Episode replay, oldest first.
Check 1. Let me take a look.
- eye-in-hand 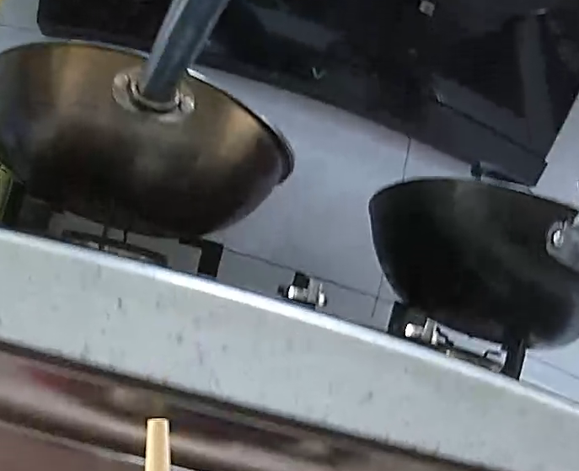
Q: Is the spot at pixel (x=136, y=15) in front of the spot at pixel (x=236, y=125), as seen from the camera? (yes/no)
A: No.
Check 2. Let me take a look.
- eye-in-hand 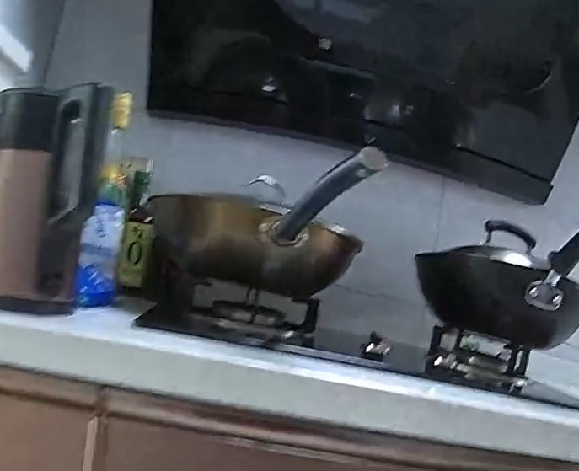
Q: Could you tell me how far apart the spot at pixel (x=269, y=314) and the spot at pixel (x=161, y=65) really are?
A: Approx. 0.528 meters.
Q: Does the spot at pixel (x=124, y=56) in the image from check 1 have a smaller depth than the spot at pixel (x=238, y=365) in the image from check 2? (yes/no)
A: Yes.
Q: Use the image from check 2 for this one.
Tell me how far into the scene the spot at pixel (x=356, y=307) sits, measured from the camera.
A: Approx. 1.097 meters.
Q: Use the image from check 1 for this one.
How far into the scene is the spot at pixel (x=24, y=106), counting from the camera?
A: Approx. 0.403 meters.
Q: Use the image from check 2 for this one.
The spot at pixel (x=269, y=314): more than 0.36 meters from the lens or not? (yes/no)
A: Yes.
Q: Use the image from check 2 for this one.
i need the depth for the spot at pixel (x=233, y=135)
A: Approx. 1.078 meters.
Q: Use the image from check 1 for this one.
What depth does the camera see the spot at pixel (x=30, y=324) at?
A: Approx. 0.190 meters.
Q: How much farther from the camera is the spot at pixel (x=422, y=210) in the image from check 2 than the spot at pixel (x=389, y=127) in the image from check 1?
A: 0.238 meters.
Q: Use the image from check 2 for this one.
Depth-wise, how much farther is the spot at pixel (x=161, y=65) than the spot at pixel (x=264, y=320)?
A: Approx. 0.186 meters.
